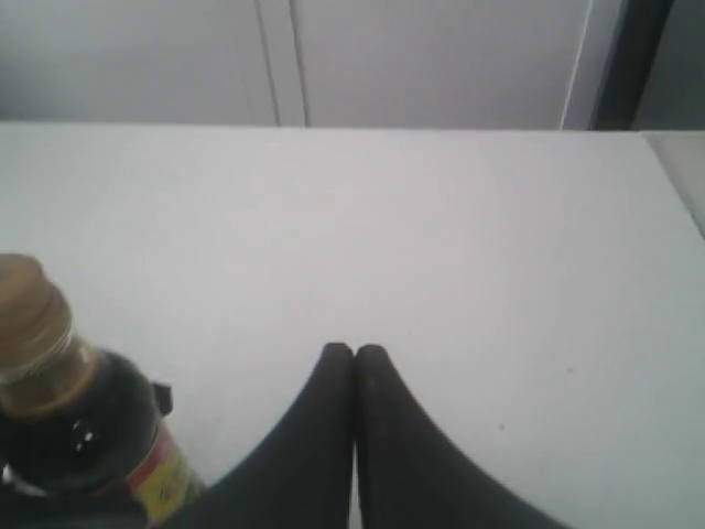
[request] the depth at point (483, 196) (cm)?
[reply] Roughly 58.8 cm.
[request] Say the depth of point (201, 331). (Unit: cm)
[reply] 46.5 cm or so.
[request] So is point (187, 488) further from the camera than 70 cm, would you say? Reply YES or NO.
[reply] NO
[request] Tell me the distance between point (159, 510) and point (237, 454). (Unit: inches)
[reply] Estimated: 4.2 in.
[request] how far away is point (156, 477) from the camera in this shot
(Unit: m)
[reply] Roughly 0.267 m from the viewpoint.
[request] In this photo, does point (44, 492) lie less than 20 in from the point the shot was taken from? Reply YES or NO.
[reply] YES
